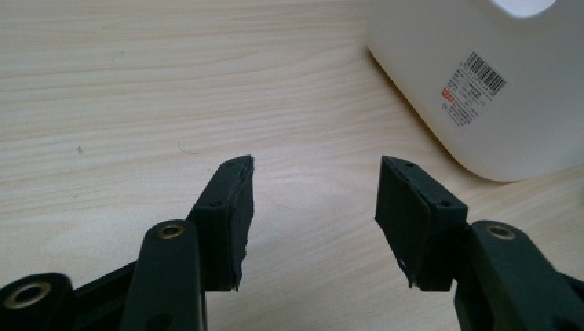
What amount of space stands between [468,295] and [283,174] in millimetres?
114

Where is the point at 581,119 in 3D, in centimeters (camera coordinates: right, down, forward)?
(13.4, -2.1, 13.6)

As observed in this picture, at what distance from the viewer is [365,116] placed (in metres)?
0.207

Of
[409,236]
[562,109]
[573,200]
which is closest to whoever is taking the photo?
[409,236]

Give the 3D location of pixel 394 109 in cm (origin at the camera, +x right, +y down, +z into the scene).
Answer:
(7.6, -4.0, 21.6)

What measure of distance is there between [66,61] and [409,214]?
9.06 inches

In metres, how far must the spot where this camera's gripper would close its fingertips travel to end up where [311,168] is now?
0.063

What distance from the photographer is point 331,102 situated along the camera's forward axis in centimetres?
21.0

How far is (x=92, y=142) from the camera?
0.164 m

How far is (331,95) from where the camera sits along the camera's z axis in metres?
0.215

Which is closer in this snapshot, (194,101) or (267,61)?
(194,101)

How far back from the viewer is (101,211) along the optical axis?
5.61 inches

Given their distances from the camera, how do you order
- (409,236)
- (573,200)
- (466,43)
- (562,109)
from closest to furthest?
(409,236)
(562,109)
(466,43)
(573,200)

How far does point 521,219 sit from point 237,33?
0.780ft

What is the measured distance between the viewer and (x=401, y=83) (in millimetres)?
210

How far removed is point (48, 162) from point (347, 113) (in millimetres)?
177

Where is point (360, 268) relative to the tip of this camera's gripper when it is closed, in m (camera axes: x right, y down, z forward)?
(0.023, 0.044, 0.032)

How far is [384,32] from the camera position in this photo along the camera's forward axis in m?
0.214

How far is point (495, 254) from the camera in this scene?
61 millimetres

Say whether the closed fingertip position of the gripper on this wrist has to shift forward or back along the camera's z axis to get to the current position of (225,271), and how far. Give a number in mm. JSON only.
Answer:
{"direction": "back", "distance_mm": 36}

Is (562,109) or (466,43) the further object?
(466,43)

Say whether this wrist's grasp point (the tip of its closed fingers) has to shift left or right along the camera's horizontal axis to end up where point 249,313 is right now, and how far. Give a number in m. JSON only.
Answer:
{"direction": "left", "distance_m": 0.028}

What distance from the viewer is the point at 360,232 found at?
0.512 ft

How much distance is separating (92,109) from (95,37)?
74 millimetres

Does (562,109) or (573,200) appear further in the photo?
(573,200)

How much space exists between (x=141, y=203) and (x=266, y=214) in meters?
0.063

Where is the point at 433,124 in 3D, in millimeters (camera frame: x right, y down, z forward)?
(92, -26, 191)
